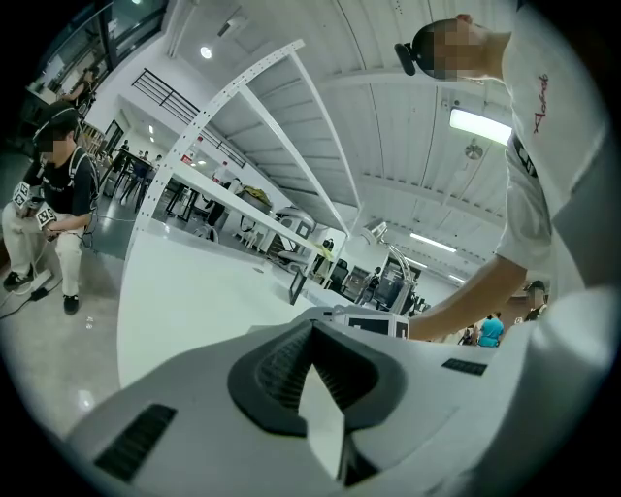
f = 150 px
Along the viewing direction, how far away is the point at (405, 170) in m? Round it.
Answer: 2.0 metres.
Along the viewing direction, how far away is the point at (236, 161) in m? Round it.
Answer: 5.1 metres.
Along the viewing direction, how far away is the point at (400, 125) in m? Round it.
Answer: 1.4 metres.
